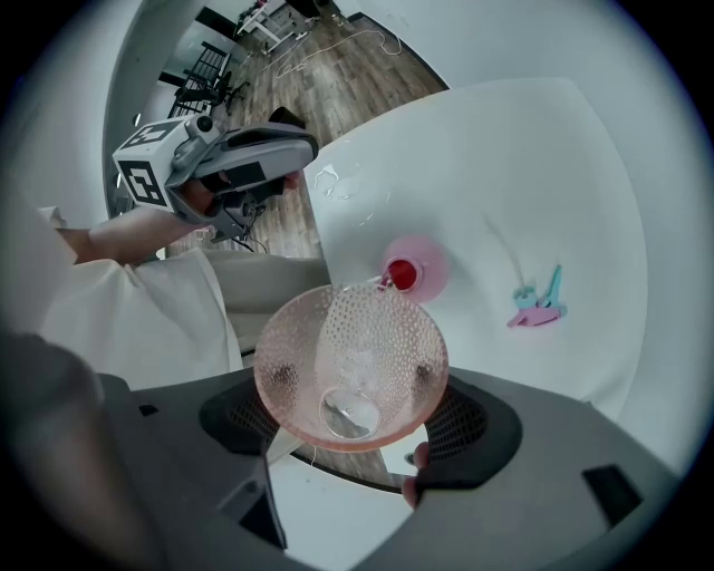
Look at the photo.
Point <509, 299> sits 7.3 in from the camera.
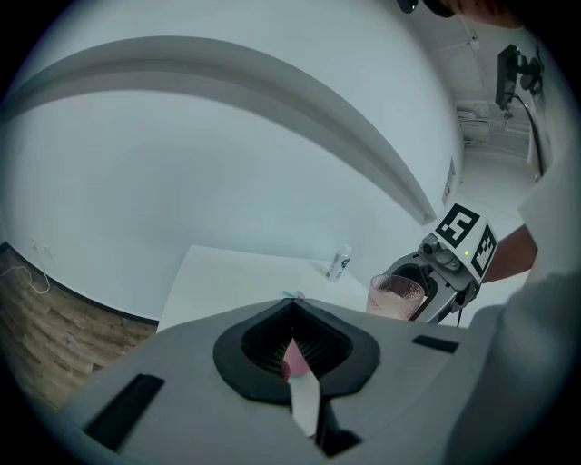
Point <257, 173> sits 20.7 in from the camera.
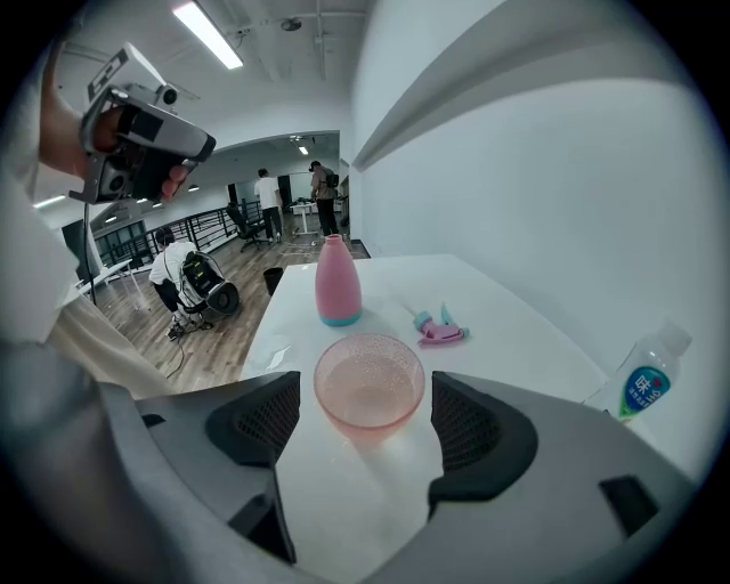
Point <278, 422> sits 2.6 in from the camera.
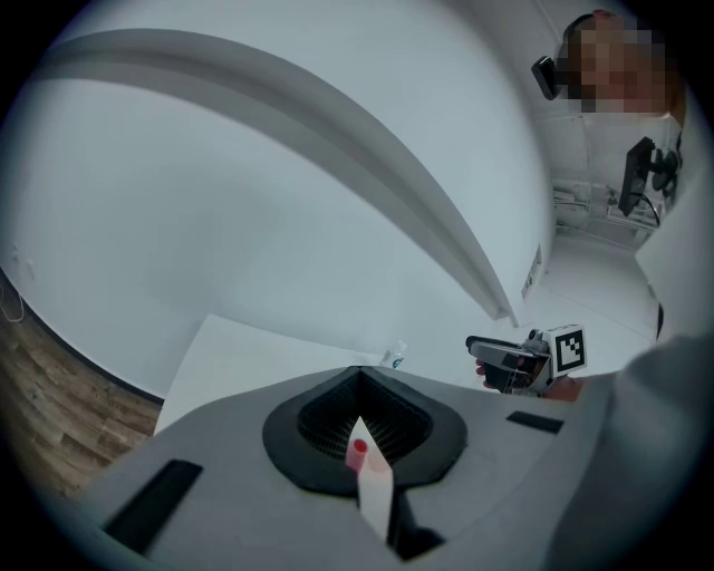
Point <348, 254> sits 24.1 in from the camera.
